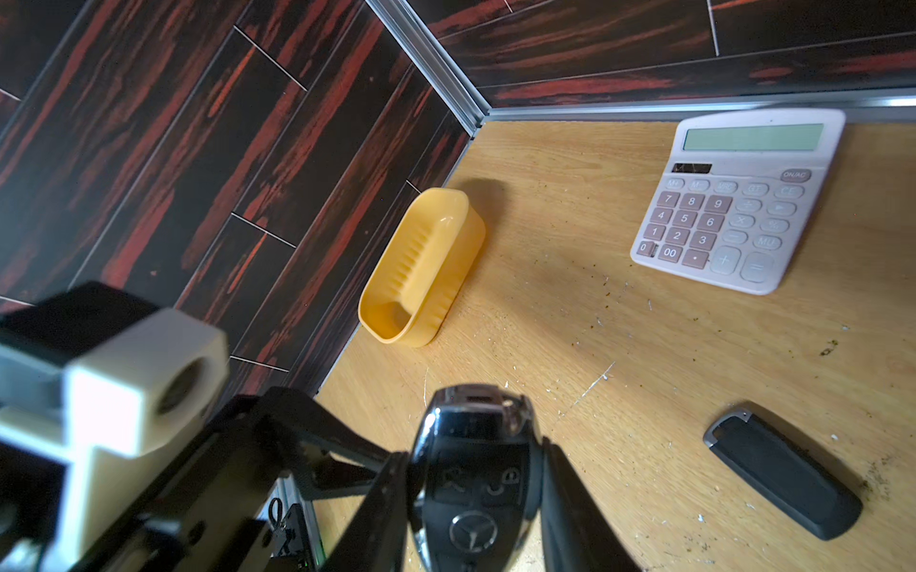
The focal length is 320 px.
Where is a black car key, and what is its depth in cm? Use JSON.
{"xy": [768, 461], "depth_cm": 21.5}
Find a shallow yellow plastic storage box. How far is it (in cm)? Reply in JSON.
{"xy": [434, 247], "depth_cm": 58.0}
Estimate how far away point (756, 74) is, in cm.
32.7
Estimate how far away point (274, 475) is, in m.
0.157
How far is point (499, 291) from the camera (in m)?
0.448
